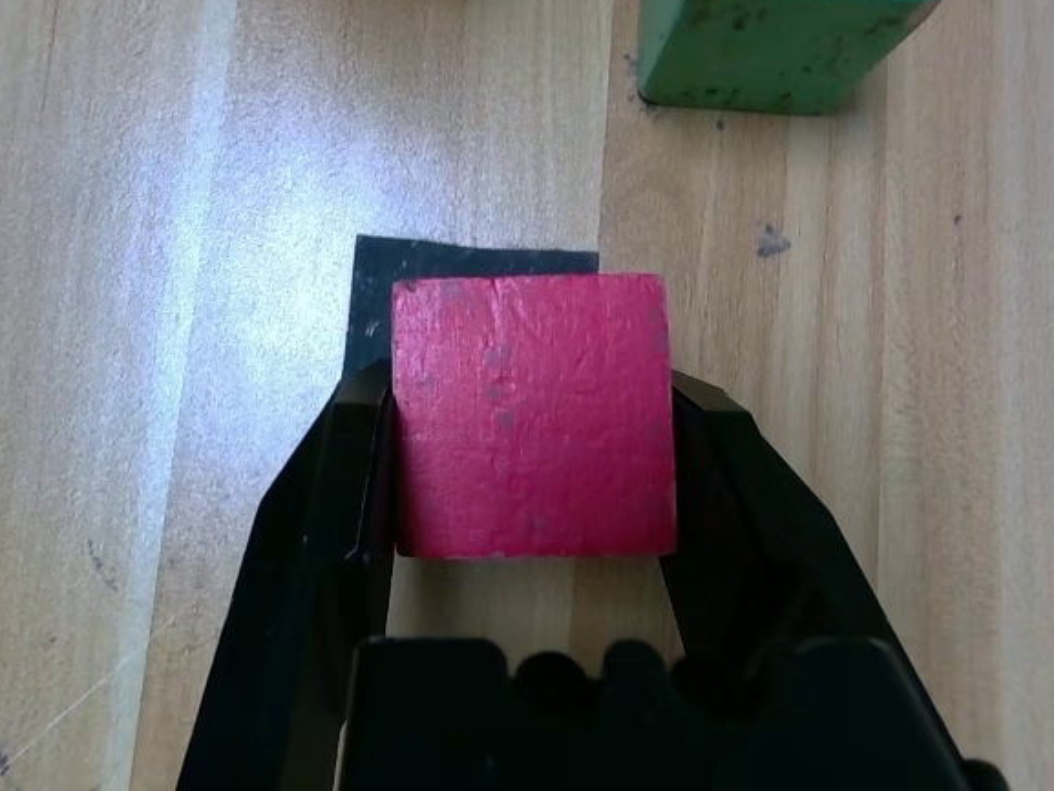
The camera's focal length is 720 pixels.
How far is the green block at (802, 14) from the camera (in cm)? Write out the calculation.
True size ≈ 5.1 cm
Opposite edges: (642, 14), (928, 14)
Apparent size = 928 - 642 = 286 px
Distance from the camera = focal length · true size / apparent size = 720 · 5.1 / 286 = 12.8 cm
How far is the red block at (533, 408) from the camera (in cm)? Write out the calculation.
True size ≈ 4.1 cm
Opposite edges: (530, 278), (537, 554)
Apparent size = √((537 - 530)² + (554 - 278)²) = 276 px
Distance from the camera = focal length · true size / apparent size = 720 · 4.1 / 276 = 10.7 cm
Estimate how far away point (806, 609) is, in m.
0.080
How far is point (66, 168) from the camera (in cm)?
15.4
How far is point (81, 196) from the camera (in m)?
0.153
